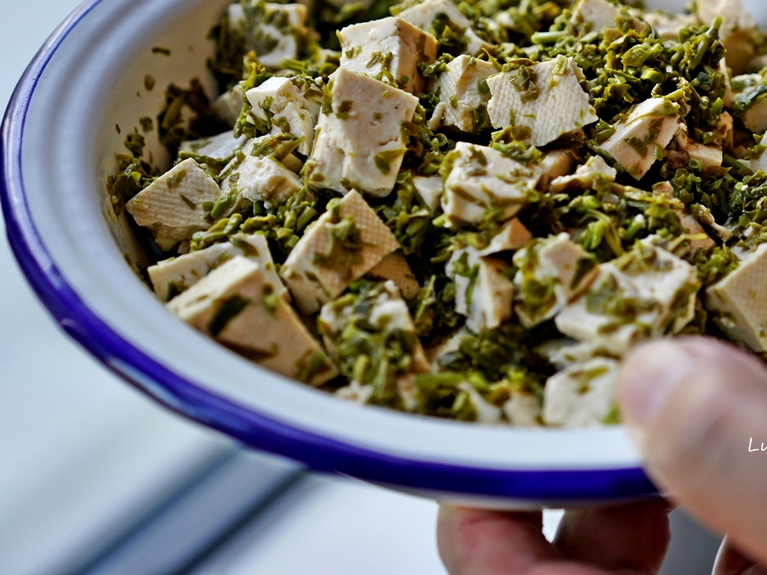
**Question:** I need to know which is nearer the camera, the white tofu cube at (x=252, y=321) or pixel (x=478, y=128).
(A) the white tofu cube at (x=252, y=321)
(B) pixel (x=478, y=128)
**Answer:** A

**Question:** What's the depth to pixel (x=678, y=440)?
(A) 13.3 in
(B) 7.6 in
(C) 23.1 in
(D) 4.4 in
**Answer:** B

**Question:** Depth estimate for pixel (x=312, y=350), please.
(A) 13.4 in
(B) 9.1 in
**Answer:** B

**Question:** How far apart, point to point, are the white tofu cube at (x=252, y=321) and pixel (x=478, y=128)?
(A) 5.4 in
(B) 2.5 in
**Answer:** B

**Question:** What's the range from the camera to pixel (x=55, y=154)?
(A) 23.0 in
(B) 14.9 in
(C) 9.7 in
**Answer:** C

